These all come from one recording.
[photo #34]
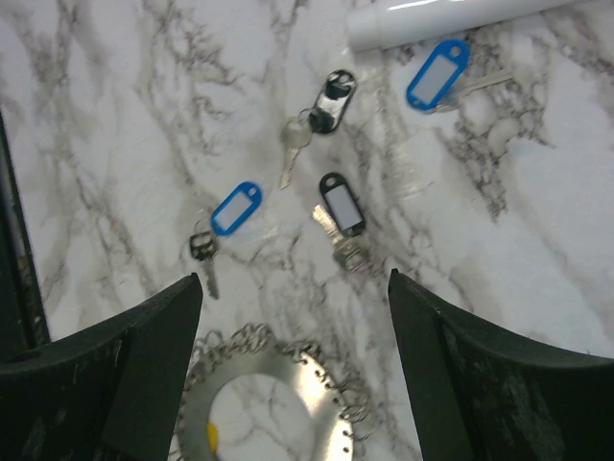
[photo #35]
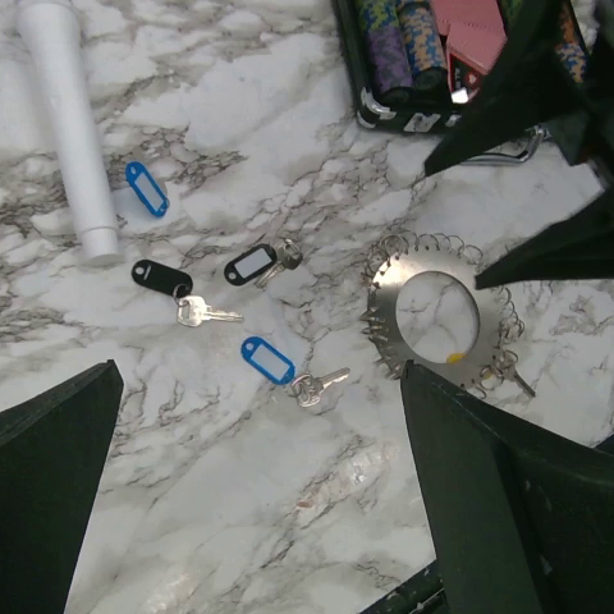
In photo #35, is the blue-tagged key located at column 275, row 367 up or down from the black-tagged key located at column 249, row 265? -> down
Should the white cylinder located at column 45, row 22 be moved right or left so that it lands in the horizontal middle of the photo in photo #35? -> right
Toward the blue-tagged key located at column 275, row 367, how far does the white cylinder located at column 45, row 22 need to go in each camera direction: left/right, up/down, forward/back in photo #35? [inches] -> 6.9 right; 10.4 down; 1.0 forward
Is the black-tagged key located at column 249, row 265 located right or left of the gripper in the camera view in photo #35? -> left
